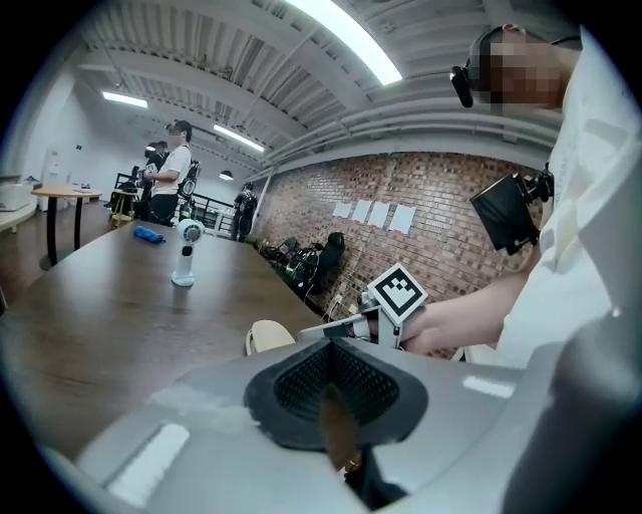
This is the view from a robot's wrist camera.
Checking: how far is the spot at (406, 307) from my camera right now? Use a full sentence.
Answer:
Seen from the camera, the spot at (406, 307) lies at a depth of 0.17m.
i need the depth for the spot at (442, 322)
Use a full sentence.
Answer:
The range from the camera to the spot at (442, 322) is 0.17m.
please estimate depth for the spot at (298, 203)
Use a full sentence.
Answer:
The camera is separated from the spot at (298, 203) by 2.83m.
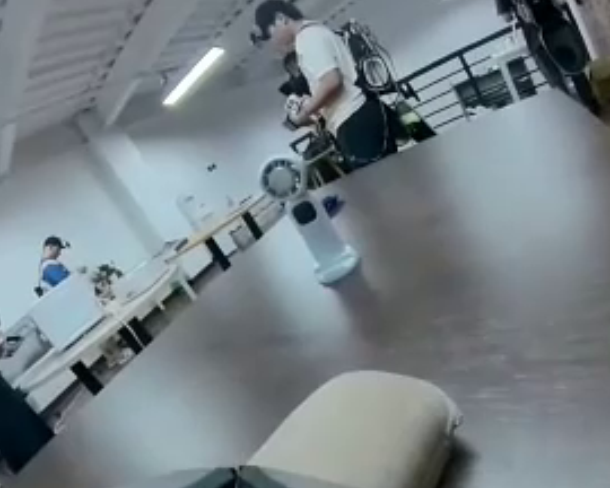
Checking: how far is the spot at (240, 93) from my camera right now? Use a full sentence.
Answer:
Seen from the camera, the spot at (240, 93) lies at a depth of 6.06m.
i need the depth for the spot at (315, 362)
Use a full sentence.
Answer:
The range from the camera to the spot at (315, 362) is 0.31m.
please estimate depth for the spot at (414, 242)
Use a full sentence.
Answer:
The camera is separated from the spot at (414, 242) by 0.44m.
